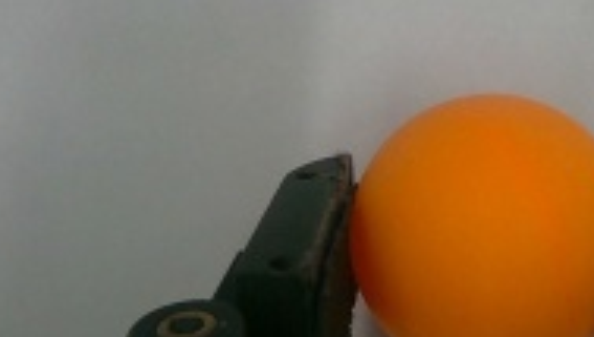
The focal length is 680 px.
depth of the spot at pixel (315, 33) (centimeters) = 13.5
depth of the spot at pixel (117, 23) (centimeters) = 14.3
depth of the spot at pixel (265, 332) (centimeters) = 7.0
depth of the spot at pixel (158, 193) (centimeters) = 13.8
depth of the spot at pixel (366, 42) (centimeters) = 13.3
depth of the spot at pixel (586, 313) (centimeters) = 7.3
